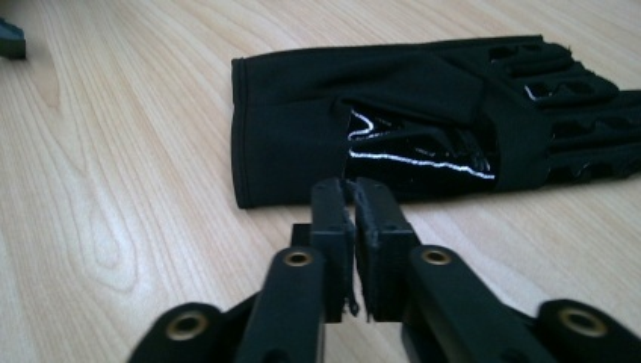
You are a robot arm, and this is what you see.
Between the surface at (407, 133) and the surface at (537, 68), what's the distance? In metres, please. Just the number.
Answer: 0.093
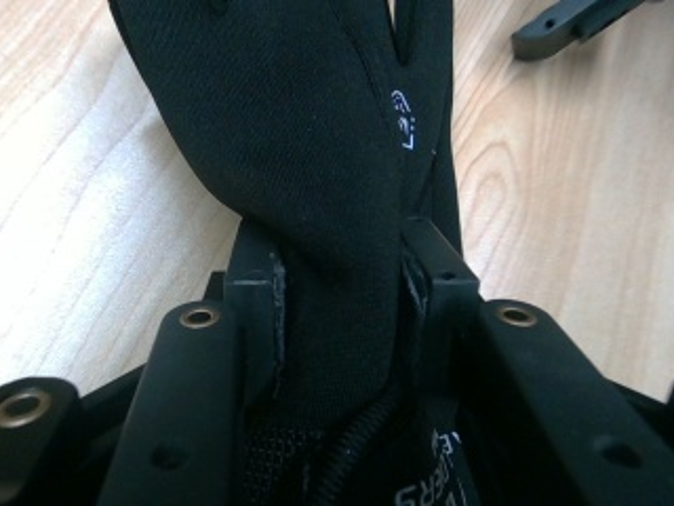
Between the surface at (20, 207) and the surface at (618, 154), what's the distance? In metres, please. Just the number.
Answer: 0.205
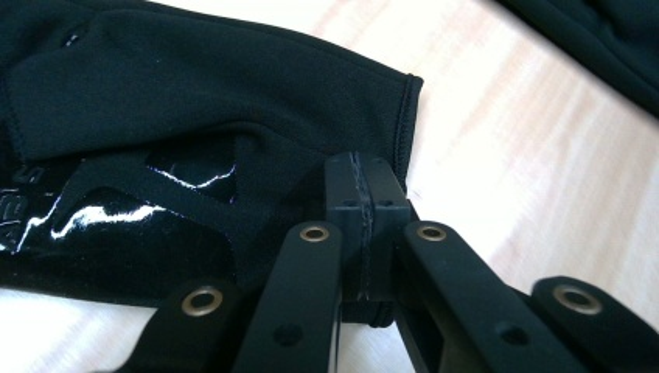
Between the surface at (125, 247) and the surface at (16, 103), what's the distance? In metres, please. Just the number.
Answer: 0.050
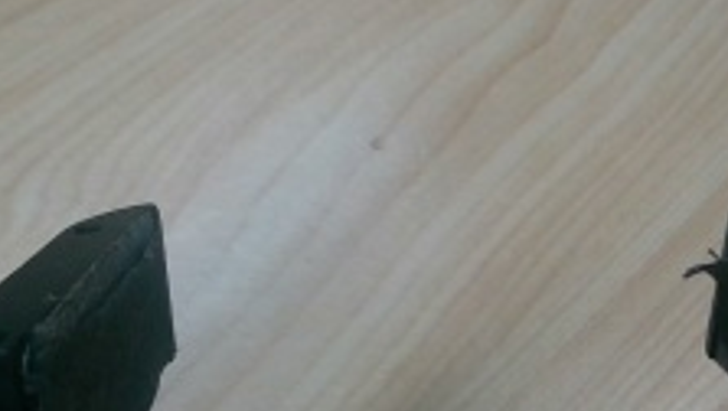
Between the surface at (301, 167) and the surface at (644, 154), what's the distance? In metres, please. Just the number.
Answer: 0.102
